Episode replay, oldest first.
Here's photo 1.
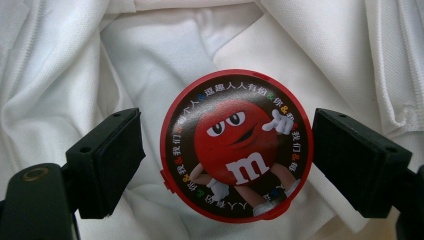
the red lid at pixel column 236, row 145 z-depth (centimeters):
7.7
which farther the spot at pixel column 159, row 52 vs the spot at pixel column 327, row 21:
spot at pixel column 159, row 52
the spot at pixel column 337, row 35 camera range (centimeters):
13.3
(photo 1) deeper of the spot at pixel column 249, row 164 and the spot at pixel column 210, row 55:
spot at pixel column 210, row 55
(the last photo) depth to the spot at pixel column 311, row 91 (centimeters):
15.9
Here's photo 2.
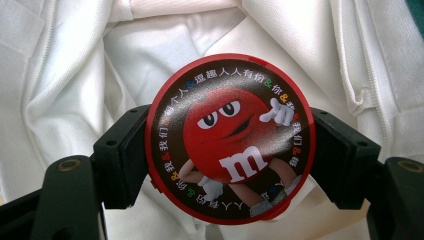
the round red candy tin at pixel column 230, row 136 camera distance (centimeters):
7.4
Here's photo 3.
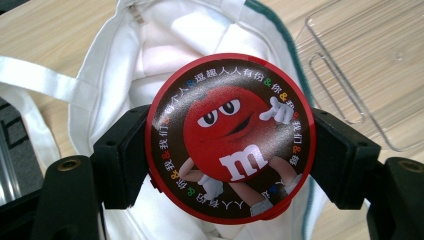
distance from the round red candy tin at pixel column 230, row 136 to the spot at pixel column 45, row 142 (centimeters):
31.9
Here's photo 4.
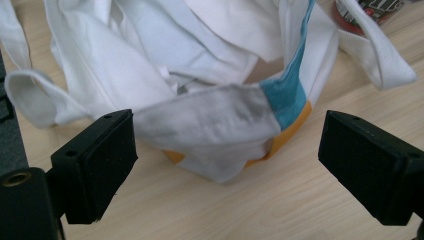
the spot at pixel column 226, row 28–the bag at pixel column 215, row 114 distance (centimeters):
15.3
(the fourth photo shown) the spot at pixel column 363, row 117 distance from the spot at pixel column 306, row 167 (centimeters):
8.3
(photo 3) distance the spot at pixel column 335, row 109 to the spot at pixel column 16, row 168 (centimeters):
124.2
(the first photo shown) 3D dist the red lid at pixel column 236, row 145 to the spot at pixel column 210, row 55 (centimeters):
11.2
